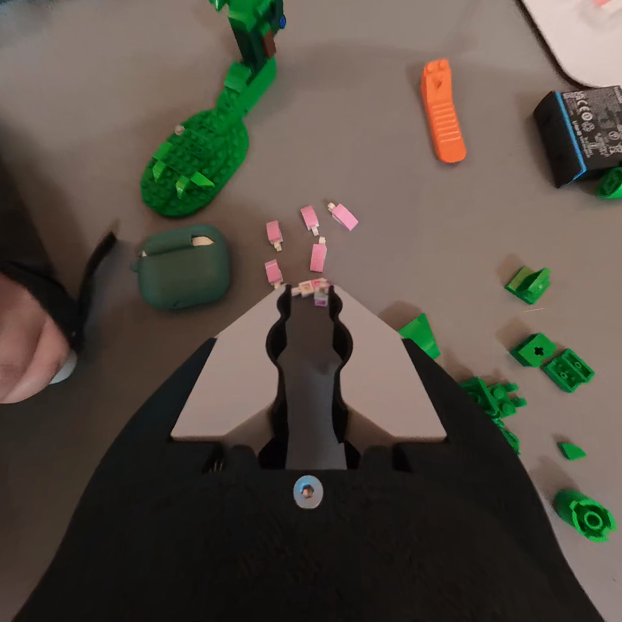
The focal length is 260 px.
Could you work out the distance between the grey table at (370, 168) and point (199, 9)?
[A] 22.8 centimetres
[B] 36.3 centimetres
[A] 22.8 centimetres
Compared with point (1, 100), is the grey table at (370, 168) farther from the camera?
[A] No
[B] Yes
[A] No
How far is point (38, 418) from me, looking through this camera?
[A] 12.6 centimetres
[B] 17.7 centimetres
[C] 8.9 centimetres
[D] 6.3 centimetres
[B] 17.7 centimetres
